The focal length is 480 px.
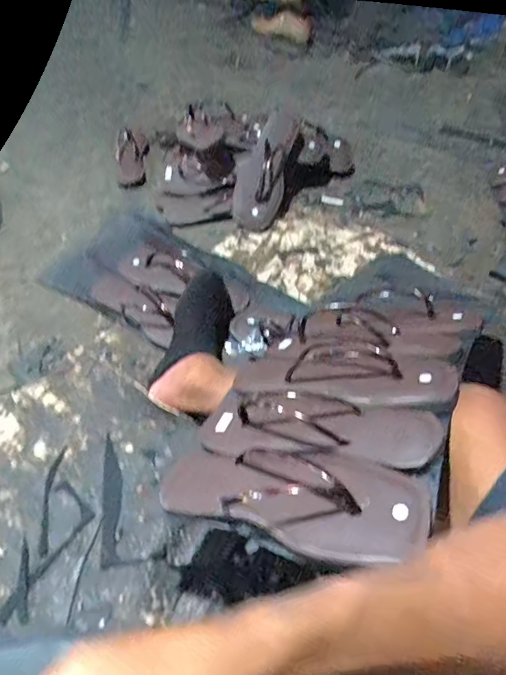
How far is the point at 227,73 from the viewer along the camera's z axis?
1346 mm

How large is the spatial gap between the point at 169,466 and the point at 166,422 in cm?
6.4

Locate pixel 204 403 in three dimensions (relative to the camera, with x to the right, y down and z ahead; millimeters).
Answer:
(-65, 88, 649)

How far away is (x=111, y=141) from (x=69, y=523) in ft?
3.005

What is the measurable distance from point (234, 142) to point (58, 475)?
0.750 metres

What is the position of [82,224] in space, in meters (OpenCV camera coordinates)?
(-0.363, -0.240, 1.027)

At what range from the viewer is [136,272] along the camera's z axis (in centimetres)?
87.6

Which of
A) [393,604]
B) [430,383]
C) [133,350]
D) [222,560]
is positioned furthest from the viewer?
[133,350]

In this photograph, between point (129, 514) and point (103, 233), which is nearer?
point (129, 514)

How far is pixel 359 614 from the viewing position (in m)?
0.241

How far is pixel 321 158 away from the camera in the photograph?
43.60 inches

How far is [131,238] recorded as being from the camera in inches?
37.78

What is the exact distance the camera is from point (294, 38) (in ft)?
6.403

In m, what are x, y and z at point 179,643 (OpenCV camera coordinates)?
(-0.035, 0.145, 0.229)

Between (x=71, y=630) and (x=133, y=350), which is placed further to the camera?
(x=133, y=350)

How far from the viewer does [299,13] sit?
5.703ft

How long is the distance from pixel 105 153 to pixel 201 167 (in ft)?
0.975

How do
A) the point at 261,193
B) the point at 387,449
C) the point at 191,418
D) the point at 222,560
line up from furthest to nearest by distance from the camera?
the point at 261,193 > the point at 191,418 > the point at 222,560 > the point at 387,449

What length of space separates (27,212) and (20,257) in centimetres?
12.3

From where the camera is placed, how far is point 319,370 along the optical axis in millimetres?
547

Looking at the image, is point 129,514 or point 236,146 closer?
point 129,514

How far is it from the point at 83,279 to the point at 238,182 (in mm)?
378

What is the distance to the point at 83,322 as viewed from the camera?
0.826 meters
